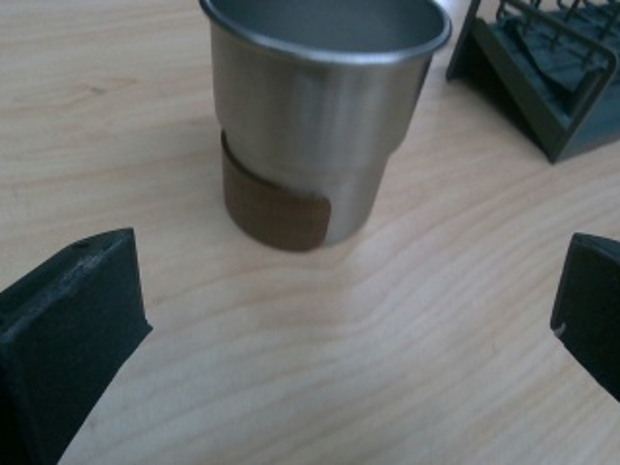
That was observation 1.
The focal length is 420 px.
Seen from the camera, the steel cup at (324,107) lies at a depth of 120 mm.
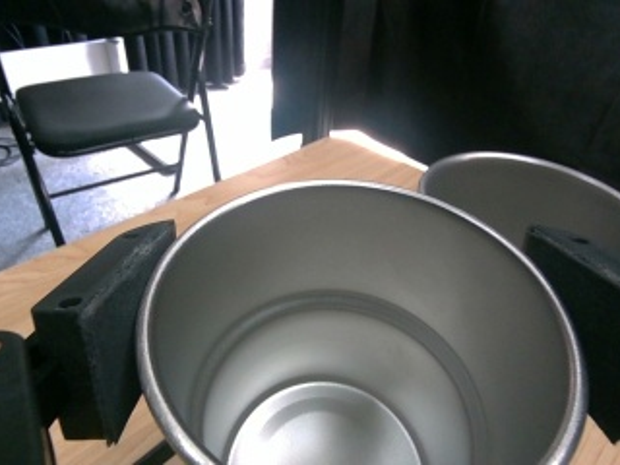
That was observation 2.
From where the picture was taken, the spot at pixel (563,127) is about 1109 mm away.
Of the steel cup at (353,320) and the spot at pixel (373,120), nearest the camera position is the steel cup at (353,320).
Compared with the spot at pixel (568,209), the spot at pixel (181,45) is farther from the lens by 1851 mm.
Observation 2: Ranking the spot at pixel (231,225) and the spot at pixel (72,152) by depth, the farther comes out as the spot at pixel (72,152).
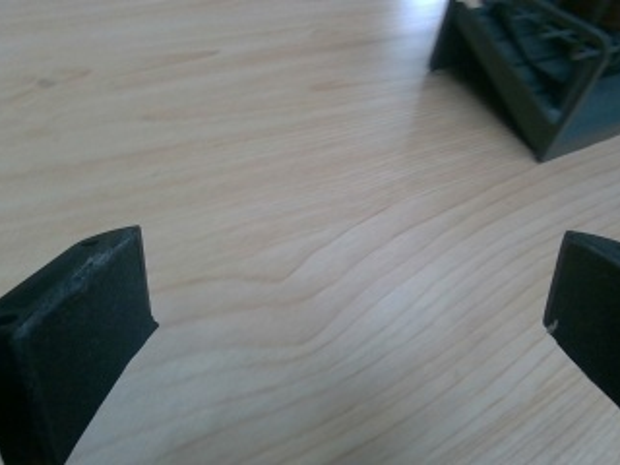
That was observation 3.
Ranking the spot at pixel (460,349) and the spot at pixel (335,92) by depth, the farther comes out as the spot at pixel (335,92).
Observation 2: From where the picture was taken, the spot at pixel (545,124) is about 1141 mm away.
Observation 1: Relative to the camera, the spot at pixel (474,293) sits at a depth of 169 mm.
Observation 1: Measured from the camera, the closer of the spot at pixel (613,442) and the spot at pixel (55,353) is the spot at pixel (55,353).
